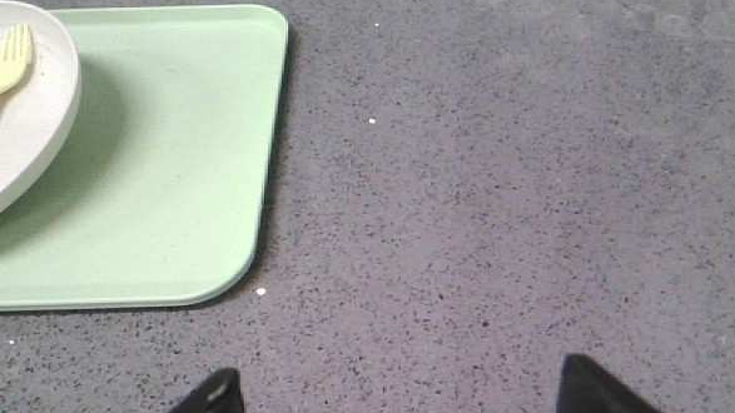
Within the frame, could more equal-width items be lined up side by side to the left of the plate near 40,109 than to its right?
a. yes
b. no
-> b.
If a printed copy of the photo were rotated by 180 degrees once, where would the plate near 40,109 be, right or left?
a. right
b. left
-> a.
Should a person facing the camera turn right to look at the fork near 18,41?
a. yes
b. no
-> a.
